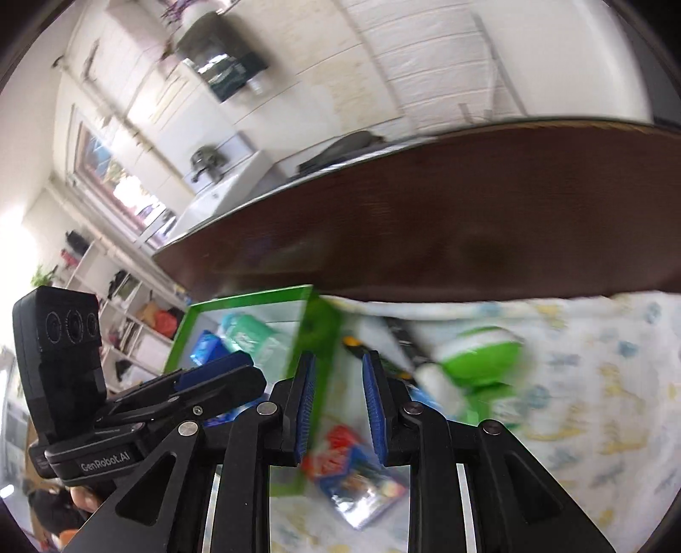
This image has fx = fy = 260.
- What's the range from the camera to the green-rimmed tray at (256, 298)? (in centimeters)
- Roughly 31 cm.
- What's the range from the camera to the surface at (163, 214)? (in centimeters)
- Roughly 123 cm.
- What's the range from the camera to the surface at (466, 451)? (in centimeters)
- Roughly 6 cm.
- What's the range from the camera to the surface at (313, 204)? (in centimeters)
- Roughly 18 cm.
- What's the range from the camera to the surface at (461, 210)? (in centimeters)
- Roughly 14 cm.
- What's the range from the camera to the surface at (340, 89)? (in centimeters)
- Roughly 51 cm.
